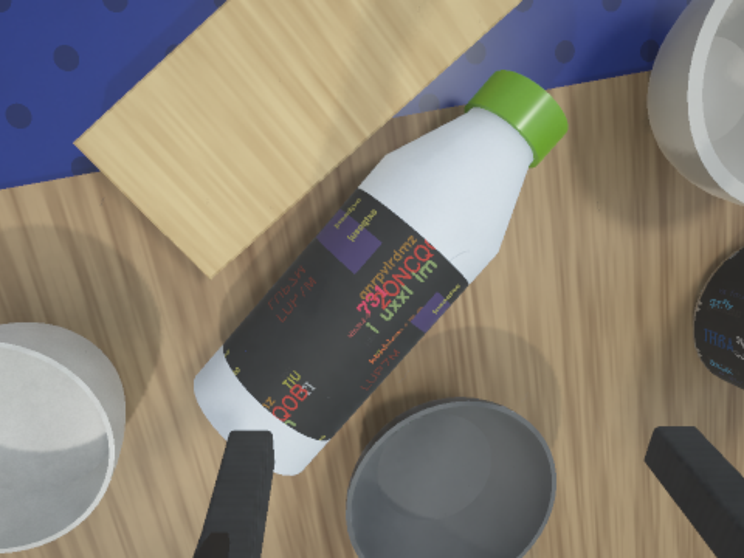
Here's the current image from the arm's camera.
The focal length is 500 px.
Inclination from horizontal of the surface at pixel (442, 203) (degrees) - 18 deg
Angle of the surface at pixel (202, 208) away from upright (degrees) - 90 deg
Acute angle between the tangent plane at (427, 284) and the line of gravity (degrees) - 77 deg
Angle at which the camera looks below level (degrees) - 72 deg
